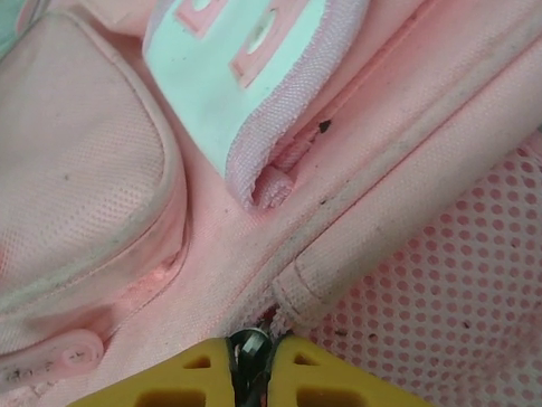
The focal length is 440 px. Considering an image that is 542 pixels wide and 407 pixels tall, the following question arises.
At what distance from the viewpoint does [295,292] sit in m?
0.10

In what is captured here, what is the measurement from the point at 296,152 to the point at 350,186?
0.02 m

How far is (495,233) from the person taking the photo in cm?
10.0

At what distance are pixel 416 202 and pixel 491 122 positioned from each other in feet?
0.07

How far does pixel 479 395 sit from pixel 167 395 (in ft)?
0.24

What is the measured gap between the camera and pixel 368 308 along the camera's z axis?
104 millimetres

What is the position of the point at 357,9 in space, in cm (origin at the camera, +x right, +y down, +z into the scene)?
(1.9, -4.2, 9.5)

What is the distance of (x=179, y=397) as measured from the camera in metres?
0.07

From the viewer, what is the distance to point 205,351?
0.272ft

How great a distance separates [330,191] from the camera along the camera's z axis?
0.10 meters

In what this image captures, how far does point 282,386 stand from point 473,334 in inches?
2.08

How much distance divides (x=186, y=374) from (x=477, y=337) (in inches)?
2.63

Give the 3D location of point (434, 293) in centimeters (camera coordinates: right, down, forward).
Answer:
(3.8, 2.1, 10.2)

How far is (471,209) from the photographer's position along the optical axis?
0.330 ft

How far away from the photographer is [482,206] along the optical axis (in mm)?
100

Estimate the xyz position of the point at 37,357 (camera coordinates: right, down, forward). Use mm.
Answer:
(-72, 48, 131)

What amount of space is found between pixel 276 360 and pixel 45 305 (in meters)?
0.08

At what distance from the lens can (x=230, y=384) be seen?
0.236 ft
